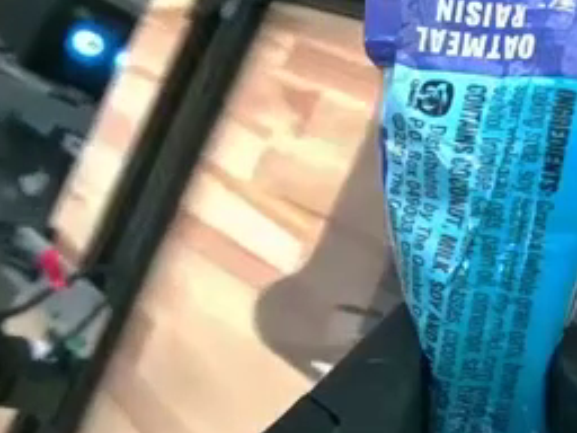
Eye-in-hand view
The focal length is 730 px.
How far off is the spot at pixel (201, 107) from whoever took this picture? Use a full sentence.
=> The spot at pixel (201, 107) has a depth from the camera of 618 mm.
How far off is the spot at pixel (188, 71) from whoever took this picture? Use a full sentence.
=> The spot at pixel (188, 71) has a depth from the camera of 645 mm.
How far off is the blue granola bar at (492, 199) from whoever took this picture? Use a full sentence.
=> The blue granola bar at (492, 199) has a depth from the camera of 80 mm.
